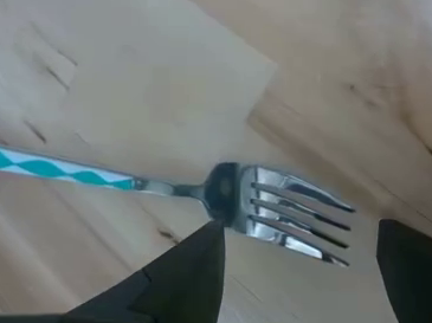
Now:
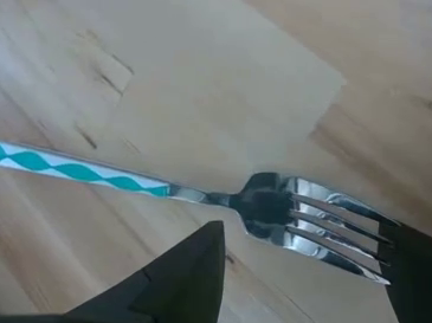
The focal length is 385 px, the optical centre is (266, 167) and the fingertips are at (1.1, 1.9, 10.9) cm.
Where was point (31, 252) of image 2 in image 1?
out of view
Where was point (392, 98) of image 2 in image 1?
[318, 83]
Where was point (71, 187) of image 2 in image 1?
[29, 184]
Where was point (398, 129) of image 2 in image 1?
[325, 112]
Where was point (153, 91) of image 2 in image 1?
[99, 84]
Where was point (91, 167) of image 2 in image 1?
[55, 163]
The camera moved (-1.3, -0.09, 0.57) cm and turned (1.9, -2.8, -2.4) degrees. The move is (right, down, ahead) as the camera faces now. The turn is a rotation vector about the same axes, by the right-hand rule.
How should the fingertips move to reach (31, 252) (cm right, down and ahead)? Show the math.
Same point in image 1: out of view, so can't triangulate
Depth by eye ≈ 18.5 cm
Right of the camera = (x − centre x) × depth ÷ focal length = (31 − 266) × 18.5 ÷ 385 = -11.3 cm
Down from the camera = (y − centre y) × depth ÷ focal length = (252 − 167) × 18.5 ÷ 385 = 4.1 cm
Offset = (right, down, depth) − fingertips = (-11.3, 4.1, 18.5) − (1.1, 1.9, 10.9) = (-12.4, 2.2, 7.6) cm
Between the fingers? no
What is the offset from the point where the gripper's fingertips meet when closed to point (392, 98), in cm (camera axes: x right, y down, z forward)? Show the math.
Same point in image 1: (318, 83)
Lens distortion: small
With the camera's turn undone = (318, 83) rotated by (-1.9, 2.8, 2.4) degrees = (340, 98)
Disparity in x = 340 − 392 = -52 px
Pixels from centre = 340 − 266 = 74 px
Depth = (focal length × move right − pixels from centre × move ahead) ÷ disparity = (385 × (-1.3) − 74 × 0.57) ÷ (-52) = (-500.5 − 42.18) ÷ (-52) = -542.68 ÷ (-52) = 10.4 cm
Right of the camera = (x − centre x) × depth ÷ focal length = (392 − 266) × 10.4 ÷ 385 = 3.4 cm
Down from the camera = (y − centre y) × depth ÷ focal length = (98 − 167) × 10.4 ÷ 385 = -1.9 cm
Offset = (right, down, depth) − fingertips = (3.4, -1.9, 10.4) − (1.1, 1.9, 10.9) = (2.3, -3.8, -0.5) cm
Between the fingers? no
